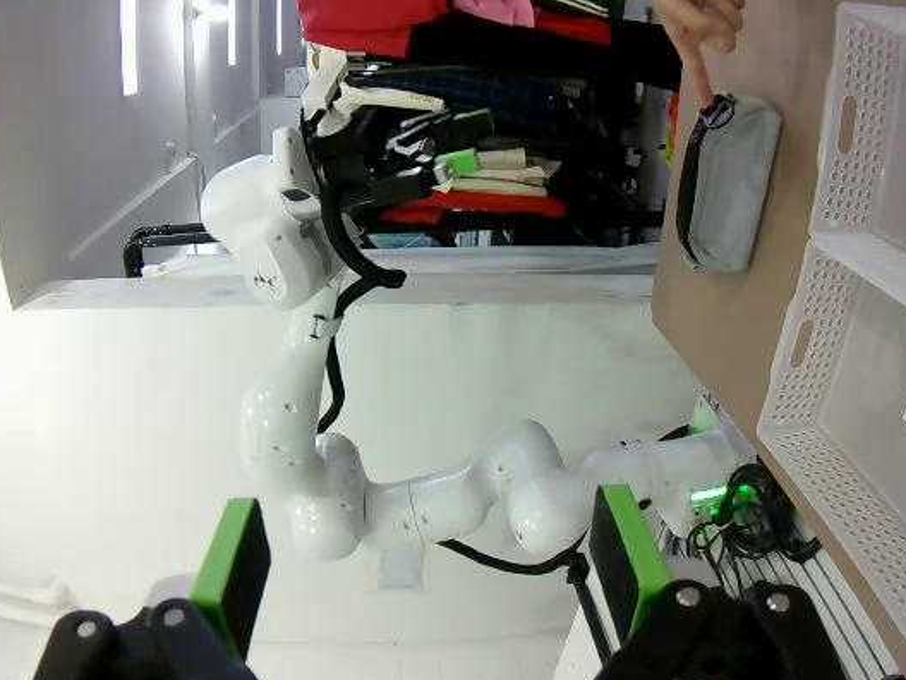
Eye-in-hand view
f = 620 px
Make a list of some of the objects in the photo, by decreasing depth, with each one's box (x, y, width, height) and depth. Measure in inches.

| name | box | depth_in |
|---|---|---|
| red garment | [381, 191, 185, 34] | 77.9 |
| red garment | [535, 9, 78, 37] | 62.9 |
| gray zippered pouch | [676, 94, 106, 179] | 24.7 |

